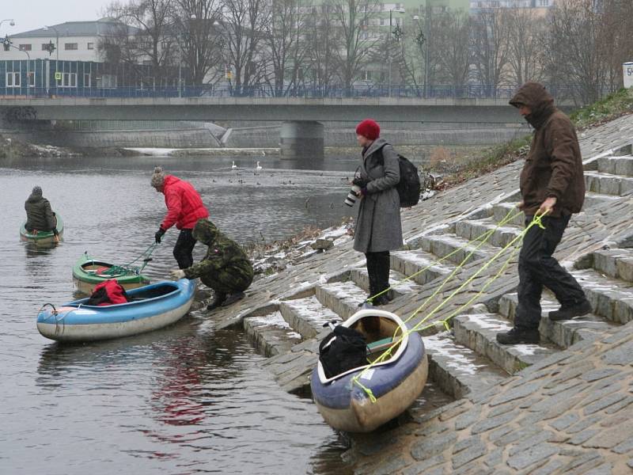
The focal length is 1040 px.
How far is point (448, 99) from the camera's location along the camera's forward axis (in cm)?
5897

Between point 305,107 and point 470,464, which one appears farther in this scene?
point 305,107

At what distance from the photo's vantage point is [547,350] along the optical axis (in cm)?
783

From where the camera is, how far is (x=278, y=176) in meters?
50.3

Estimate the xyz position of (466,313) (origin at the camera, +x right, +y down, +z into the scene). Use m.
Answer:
(1.32, 0.67, 9.14)

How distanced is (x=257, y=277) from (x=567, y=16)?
39.8 metres

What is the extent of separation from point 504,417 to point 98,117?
6307cm

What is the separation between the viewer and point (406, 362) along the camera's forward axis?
7367mm

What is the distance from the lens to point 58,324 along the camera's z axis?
1181 cm

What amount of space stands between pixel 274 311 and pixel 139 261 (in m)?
7.69

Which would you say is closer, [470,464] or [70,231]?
[470,464]

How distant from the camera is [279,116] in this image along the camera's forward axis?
65.1m

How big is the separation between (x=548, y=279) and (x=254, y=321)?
17.3 ft

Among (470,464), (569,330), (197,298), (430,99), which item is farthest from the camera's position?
(430,99)

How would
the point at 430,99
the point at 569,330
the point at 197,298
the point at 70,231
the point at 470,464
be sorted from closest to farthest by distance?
the point at 470,464 < the point at 569,330 < the point at 197,298 < the point at 70,231 < the point at 430,99

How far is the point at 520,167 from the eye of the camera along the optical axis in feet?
58.4

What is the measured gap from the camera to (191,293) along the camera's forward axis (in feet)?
44.4

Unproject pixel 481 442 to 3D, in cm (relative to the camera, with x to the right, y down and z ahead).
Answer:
(106, 133, 671)

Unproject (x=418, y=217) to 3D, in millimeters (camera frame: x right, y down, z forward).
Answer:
(1646, -327, 16828)

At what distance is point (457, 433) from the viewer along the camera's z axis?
7039mm

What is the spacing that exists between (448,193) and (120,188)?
2414 cm

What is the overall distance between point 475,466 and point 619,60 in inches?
1156
